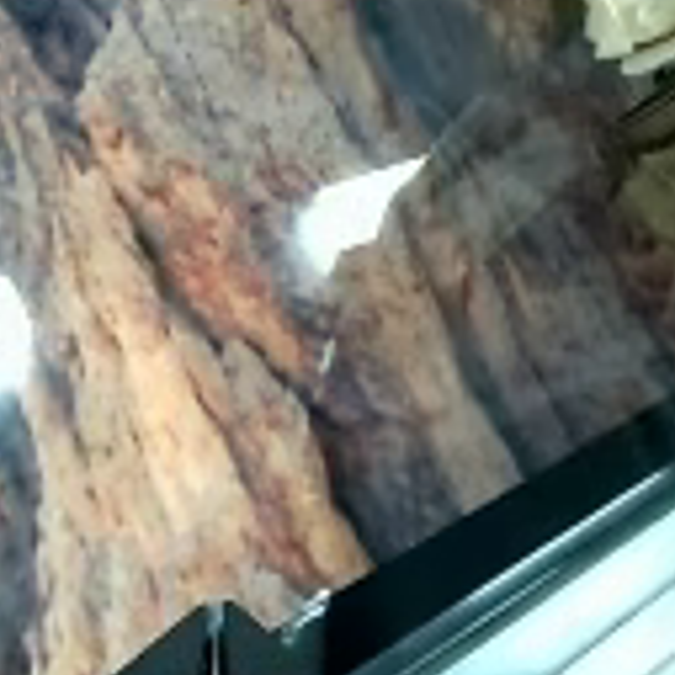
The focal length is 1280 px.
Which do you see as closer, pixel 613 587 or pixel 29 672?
pixel 29 672

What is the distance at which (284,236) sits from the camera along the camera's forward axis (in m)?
0.746

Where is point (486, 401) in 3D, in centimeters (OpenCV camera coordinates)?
(9.2, 4.0, 80.6)

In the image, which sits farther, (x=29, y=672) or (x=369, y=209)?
(x=369, y=209)

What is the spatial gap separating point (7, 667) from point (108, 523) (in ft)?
0.293

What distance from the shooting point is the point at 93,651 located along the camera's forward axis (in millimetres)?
585

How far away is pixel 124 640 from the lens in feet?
1.958

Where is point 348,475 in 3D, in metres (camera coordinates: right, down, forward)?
(0.006, 0.078, 0.718)

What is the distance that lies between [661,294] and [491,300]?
0.572 feet

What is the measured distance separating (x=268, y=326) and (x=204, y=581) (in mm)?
155

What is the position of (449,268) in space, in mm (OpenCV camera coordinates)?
(70, -43, 823)

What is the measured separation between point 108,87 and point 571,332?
0.355 m

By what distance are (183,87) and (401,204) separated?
16.1 cm

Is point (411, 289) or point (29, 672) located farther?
point (411, 289)

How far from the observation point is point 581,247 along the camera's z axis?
91.1 centimetres

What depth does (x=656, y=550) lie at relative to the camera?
0.854 metres

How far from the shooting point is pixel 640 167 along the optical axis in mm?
955

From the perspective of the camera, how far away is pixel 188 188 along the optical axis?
2.343 ft

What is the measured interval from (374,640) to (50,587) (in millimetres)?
201

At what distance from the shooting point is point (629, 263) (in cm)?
93.9

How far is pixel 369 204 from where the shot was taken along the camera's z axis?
0.796 m
